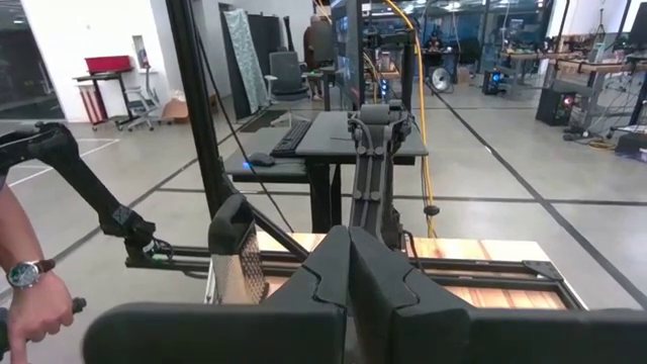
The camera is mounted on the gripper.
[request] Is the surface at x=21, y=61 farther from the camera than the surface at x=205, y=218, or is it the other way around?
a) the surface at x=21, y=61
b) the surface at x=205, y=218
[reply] a)
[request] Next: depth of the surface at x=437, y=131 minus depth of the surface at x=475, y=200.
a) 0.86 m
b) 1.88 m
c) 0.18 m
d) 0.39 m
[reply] b)
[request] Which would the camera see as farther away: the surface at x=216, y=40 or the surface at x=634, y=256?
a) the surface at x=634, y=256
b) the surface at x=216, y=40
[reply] b)
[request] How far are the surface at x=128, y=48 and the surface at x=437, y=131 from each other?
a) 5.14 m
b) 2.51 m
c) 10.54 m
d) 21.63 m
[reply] a)
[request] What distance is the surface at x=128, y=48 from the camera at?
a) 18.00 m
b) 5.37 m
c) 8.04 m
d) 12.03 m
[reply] b)
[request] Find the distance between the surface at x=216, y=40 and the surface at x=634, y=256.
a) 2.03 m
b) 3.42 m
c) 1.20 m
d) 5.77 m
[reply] d)
